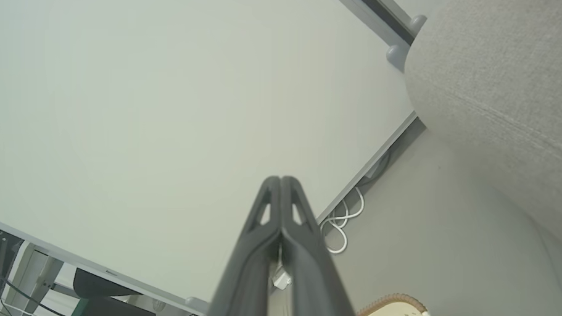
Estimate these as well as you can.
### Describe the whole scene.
A gray two-fingered gripper points into a tilted view of a room, with a large off-white flat surface filling much of the left side. A rounded, light gray fabric-covered object is at the upper right, and a white cord lies on the gray floor between them. Some dark items and metal framing are partly visible in the lower left corner.

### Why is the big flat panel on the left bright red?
The big flat panel isn't red; it is a plain off-white.

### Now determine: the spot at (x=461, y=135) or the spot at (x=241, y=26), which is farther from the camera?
spot at (x=241, y=26)

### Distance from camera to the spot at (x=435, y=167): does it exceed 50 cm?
yep

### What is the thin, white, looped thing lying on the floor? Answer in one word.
Cable

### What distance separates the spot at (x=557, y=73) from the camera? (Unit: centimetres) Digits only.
21

